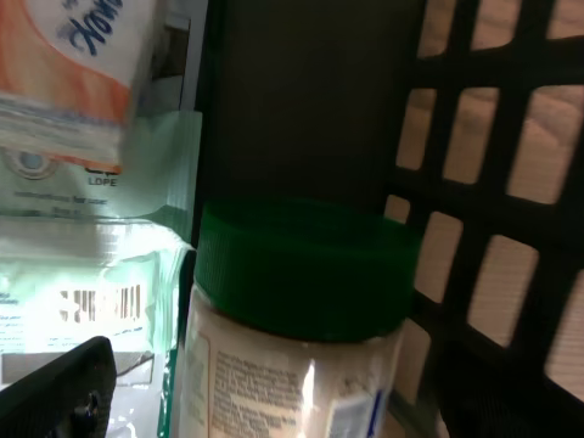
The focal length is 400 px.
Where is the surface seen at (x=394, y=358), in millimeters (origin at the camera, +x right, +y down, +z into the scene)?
(29, 39, 113)

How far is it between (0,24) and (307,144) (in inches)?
3.68

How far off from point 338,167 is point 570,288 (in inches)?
3.18

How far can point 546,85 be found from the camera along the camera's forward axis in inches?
3.69

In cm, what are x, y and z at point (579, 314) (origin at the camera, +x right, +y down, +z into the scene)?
(6.0, 2.0, 8.5)

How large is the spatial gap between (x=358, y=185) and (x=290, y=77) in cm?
4.6

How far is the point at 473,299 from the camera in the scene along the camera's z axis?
108 mm

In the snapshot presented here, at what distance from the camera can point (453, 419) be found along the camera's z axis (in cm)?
8.6

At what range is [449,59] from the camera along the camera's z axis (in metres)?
0.121

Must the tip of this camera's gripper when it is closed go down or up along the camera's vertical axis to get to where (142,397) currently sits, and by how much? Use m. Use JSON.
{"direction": "down", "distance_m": 0.036}

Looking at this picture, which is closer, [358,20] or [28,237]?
[28,237]

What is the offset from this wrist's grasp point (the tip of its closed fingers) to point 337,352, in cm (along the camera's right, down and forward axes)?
(1.7, -0.1, 0.4)

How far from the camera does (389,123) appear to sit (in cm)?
14.5

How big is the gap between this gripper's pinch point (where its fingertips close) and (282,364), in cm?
0.5

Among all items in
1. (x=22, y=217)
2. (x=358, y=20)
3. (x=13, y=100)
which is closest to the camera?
(x=13, y=100)

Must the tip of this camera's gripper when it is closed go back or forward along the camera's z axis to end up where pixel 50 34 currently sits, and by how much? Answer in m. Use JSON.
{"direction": "back", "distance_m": 0.019}

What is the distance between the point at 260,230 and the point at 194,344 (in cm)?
3.9

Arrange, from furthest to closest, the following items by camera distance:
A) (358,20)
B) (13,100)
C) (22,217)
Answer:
(358,20) > (22,217) > (13,100)

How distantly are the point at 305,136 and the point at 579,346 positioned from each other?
0.097 metres

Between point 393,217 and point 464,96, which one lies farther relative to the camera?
point 393,217

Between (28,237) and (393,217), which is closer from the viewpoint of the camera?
(28,237)

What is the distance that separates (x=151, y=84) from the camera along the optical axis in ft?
0.397

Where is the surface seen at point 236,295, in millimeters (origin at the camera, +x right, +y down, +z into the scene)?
(-14, 19, 98)

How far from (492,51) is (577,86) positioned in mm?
27

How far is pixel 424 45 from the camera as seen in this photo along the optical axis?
131 mm

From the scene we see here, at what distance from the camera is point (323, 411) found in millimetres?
102

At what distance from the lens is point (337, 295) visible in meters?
0.095
